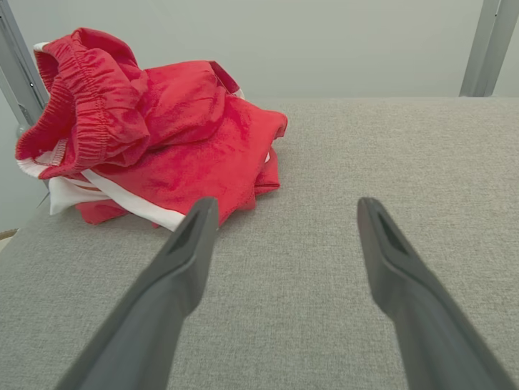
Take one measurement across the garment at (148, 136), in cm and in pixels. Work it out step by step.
Real size ≈ 19.0 cm
Edges: (42, 116), (276, 161)
Size in the image = √((276 − 42)² + (161 − 116)²) = 238 px
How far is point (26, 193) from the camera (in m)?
0.750
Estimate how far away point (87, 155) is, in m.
0.231
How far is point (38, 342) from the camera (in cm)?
22.9
